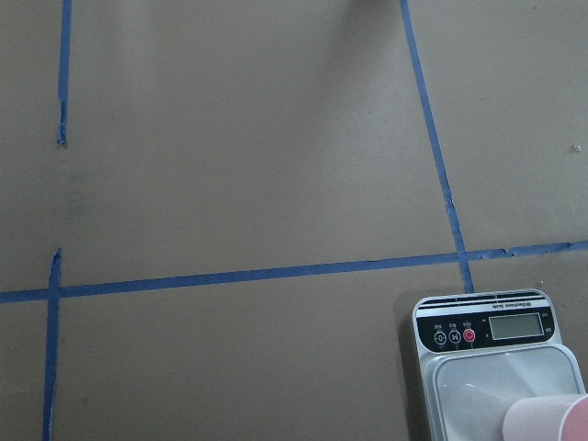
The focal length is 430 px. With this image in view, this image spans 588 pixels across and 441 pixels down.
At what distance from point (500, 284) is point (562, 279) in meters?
0.073

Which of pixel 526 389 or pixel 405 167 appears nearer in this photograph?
pixel 526 389

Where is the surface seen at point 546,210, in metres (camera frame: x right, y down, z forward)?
(0.283, -0.014, 0.479)

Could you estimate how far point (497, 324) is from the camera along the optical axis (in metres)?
0.413

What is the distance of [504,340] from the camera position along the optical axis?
16.12 inches

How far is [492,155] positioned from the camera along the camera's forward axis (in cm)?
49.1

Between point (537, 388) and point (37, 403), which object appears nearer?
point (37, 403)

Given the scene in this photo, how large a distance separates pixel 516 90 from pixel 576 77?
3.58 inches

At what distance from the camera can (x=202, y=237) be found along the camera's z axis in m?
0.421

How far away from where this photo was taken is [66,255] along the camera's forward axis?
15.71 inches

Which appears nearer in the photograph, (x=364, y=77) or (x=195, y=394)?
(x=195, y=394)

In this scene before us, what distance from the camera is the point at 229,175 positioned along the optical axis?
0.443m

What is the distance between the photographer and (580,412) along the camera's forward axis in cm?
30.9

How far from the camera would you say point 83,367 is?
374 mm

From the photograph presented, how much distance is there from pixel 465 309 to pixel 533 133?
242 mm

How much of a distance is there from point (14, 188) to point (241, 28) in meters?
0.297

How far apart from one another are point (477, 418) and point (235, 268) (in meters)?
0.255

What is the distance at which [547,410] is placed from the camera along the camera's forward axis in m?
0.328

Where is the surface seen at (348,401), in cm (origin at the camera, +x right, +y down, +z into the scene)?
(5.0, 16.4, 39.5)

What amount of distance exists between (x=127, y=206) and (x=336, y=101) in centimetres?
25.3

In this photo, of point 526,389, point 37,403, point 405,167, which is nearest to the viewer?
point 37,403

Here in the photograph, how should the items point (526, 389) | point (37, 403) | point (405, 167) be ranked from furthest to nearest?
point (405, 167), point (526, 389), point (37, 403)

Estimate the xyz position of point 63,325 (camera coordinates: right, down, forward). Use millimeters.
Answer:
(-206, 92, 382)
